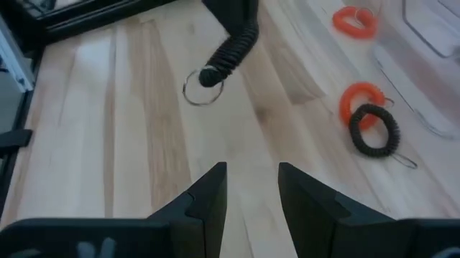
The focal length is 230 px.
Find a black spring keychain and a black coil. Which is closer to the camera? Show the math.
Black spring keychain: at (228, 56), depth: about 13.6 cm
Black coil: at (374, 153), depth: about 21.8 cm
Compare the depths: 13.6 < 21.8
Answer: black spring keychain
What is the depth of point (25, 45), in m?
0.409
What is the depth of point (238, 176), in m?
0.241
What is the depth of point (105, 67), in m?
0.368
